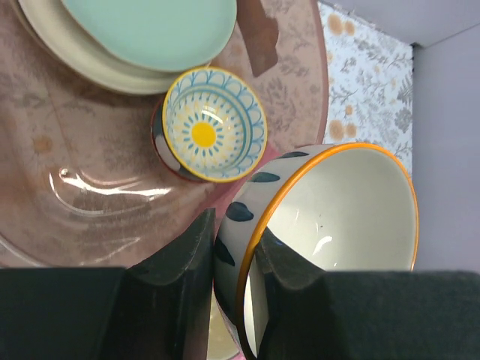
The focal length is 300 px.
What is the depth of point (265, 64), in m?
0.37
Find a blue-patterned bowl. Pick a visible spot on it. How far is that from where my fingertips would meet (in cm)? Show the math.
Where the fingertips would meet: at (231, 218), depth ~ 14.9 cm
Blue-patterned bowl: at (214, 121), depth ~ 35.5 cm
Forward = object depth - fingertip depth = 35.5 - 14.9 = 20.6 cm
Right of the fingertips ~ -2.3 cm
Down from the fingertips ~ -9.1 cm
Distance = sqrt(forward**2 + right**2 + down**2) = sqrt(20.6**2 + (-2.3)**2 + (-9.1)**2) = 22.6 cm
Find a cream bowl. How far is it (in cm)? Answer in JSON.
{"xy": [339, 202], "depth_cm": 17.0}
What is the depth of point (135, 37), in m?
0.29
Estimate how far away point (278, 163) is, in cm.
12.7
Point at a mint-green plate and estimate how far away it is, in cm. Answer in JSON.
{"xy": [163, 35], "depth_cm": 31.1}
